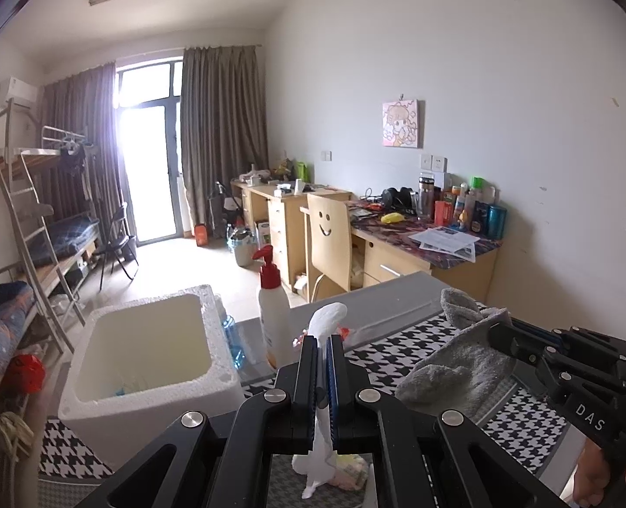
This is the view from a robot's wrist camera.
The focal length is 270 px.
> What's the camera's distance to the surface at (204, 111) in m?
About 2.6 m.
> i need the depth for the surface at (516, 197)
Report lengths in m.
About 0.8 m.
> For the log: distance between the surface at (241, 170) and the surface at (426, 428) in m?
About 3.4 m.
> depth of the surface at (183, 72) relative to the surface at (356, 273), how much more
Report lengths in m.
About 1.3 m.
